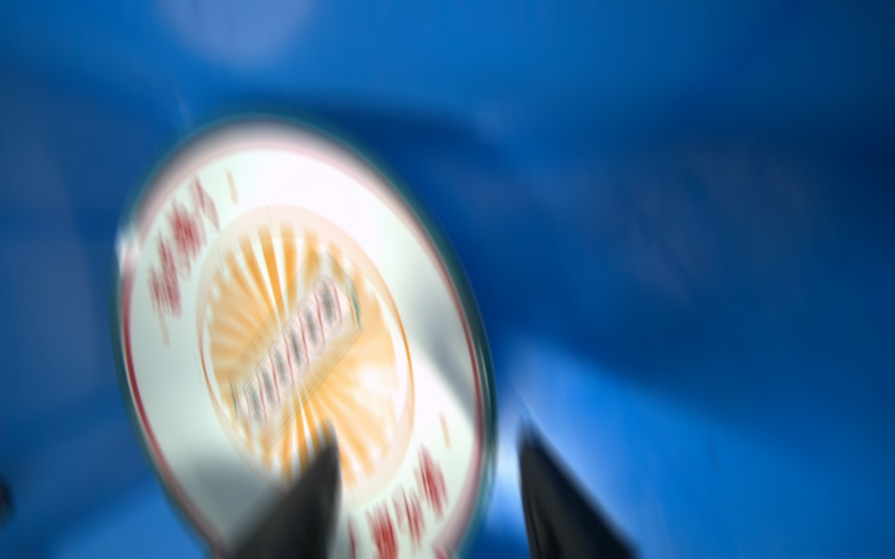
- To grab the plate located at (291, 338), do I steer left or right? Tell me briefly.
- Going by the photo, left.
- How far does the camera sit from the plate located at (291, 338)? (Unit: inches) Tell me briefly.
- The depth is 5.7in.
